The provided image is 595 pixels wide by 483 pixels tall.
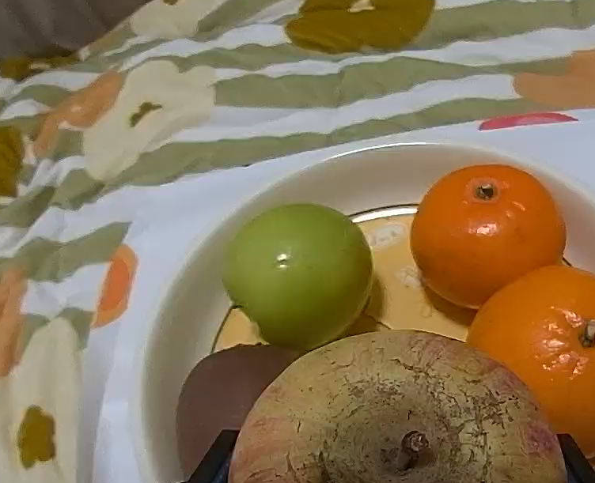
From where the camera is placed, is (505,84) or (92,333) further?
(505,84)

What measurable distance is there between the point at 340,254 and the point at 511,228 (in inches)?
2.31

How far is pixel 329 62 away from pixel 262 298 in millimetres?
633

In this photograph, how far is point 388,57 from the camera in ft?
2.228

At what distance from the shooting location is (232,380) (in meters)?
0.152

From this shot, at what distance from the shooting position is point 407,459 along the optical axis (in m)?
0.072

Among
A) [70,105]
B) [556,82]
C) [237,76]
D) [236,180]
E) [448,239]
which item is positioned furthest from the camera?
[70,105]

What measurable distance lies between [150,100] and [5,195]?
1.012ft

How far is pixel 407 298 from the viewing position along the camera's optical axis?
7.59 inches

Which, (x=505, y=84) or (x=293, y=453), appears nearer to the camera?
(x=293, y=453)

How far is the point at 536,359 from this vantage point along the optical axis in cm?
11.3

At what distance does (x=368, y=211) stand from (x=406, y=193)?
20 mm

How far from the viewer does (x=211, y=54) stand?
2.658 ft

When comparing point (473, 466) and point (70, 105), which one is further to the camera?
point (70, 105)

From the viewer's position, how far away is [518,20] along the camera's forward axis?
624mm

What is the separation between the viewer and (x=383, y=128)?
587 mm

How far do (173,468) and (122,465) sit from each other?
4.8 centimetres

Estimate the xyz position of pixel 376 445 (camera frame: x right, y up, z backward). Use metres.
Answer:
(0.012, -0.034, -0.075)

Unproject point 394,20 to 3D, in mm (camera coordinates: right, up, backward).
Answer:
(138, 360, -718)

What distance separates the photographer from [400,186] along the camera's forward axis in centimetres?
22.0

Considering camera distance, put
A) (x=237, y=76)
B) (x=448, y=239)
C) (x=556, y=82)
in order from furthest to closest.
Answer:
(x=237, y=76)
(x=556, y=82)
(x=448, y=239)

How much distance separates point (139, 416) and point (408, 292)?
116mm

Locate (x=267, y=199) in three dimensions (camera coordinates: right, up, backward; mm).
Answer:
(-13, 19, -218)
